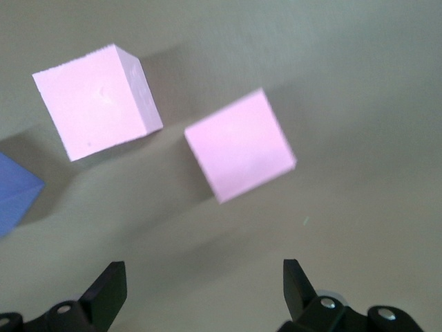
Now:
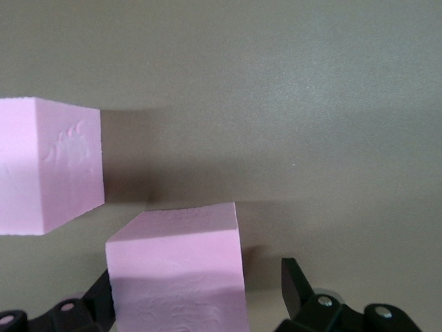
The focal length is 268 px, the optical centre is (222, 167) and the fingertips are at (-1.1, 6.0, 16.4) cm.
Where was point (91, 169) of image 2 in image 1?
[149, 100]
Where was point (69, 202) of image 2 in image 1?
[149, 118]
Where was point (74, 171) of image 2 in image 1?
[144, 99]
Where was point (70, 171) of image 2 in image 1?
[142, 98]
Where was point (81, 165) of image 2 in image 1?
[145, 96]
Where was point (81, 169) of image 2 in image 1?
[146, 99]
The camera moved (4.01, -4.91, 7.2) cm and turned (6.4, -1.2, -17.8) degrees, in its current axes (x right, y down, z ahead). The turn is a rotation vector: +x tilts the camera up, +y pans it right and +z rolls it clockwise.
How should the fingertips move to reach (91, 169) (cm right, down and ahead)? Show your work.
Match in image 1: (149, 100)
Lens distortion: small
With the camera's turn undone = (149, 100) rotated by (-6.4, 1.2, 17.8) degrees = (175, 113)
Parallax in x = 175 - 91 = 84 px
Pixels from centre = 175 - 222 = -47 px
Depth = (focal length * move right - pixels from centre * move ahead) / parallax = (268 * 4.01 - (-47) * 7.2) / 84 = (1074.68 - (-338.4)) / 84 = 1413.08 / 84 = 16.8 cm
Right of the camera = (x - centre x) * depth / focal length = (91 - 222) * 16.8 / 268 = -8.2 cm
Down from the camera = (y - centre y) * depth / focal length = (169 - 167) * 16.8 / 268 = 0.1 cm
Offset = (right, down, depth) - fingertips = (-8.2, 0.1, 16.8) - (-1.1, 6.0, 16.4) = (-7.1, -5.9, 0.4) cm
Is that point where the fingertips would close? no
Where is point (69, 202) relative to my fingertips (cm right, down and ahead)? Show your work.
Match in image 1: (149, 118)
Lens distortion: small
With the camera's turn undone = (149, 118) rotated by (-6.4, 1.2, 17.8) degrees = (170, 130)
Parallax in x = 170 - 69 = 101 px
Pixels from centre = 170 - 222 = -52 px
Depth = (focal length * move right - pixels from centre * move ahead) / parallax = (268 * 4.01 - (-52) * 7.2) / 101 = (1074.68 - (-374.4)) / 101 = 1449.08 / 101 = 14.3 cm
Right of the camera = (x - centre x) * depth / focal length = (69 - 222) * 14.3 / 268 = -8.2 cm
Down from the camera = (y - centre y) * depth / focal length = (202 - 167) * 14.3 / 268 = 1.9 cm
Offset = (right, down, depth) - fingertips = (-8.2, 1.9, 14.3) - (-1.1, 6.0, 16.4) = (-7.1, -4.1, -2.1) cm
Is that point where the fingertips would close? no
